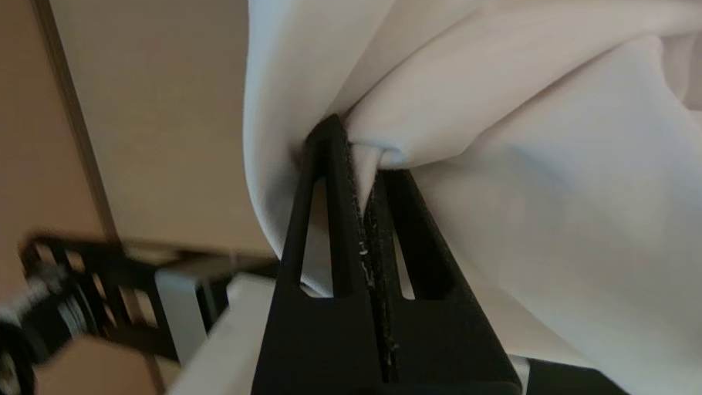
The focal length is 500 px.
Q: Which is nearer in depth, point (122, 22) or point (69, 277)?
A: Point (69, 277).
Q: Find the real distance, not the image one, between point (33, 256) and point (122, 22).
A: 0.716 m.
Q: What is the depth value of point (236, 394)?
A: 0.390 m.
Q: Which of these two is further from the camera: point (120, 32), point (33, 256)?
A: Point (120, 32).
Q: Report the depth value at point (123, 331).
A: 0.617 m.
Q: please estimate depth for point (147, 322)
A: 0.587 m.
Q: Find the distance between point (236, 394) and point (120, 32).
A: 1.038 m.
Q: How much distance lies between point (69, 277) and point (147, 322), point to point?
A: 0.115 m.
